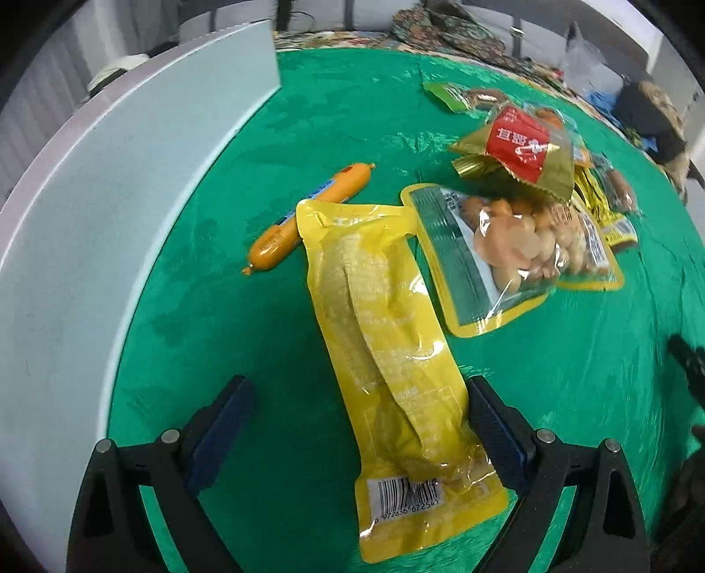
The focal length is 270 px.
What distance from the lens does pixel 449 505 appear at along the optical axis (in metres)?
0.080

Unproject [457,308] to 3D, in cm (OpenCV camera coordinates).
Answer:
(4.9, 0.3, 12.6)

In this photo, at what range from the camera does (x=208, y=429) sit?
7.0 cm

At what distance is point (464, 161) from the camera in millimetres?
127

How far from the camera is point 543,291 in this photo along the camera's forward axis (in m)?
0.125

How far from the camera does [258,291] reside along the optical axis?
13.6 cm

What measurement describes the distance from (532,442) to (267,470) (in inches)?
4.20

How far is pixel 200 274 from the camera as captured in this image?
14.0 cm

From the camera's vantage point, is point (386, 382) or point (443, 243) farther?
point (443, 243)

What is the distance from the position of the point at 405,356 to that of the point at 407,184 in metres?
0.121

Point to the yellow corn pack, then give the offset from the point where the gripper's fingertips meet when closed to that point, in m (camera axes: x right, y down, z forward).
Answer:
(397, 375), offset (0.015, -0.008, -0.034)

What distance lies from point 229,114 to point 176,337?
19.3 cm

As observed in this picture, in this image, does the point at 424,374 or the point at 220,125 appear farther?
the point at 220,125

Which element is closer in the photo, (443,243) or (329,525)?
(329,525)

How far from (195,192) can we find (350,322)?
164mm

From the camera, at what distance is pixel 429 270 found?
0.137 m

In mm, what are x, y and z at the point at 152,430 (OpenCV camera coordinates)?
(-110, 69, 103)

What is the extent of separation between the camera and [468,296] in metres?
0.126
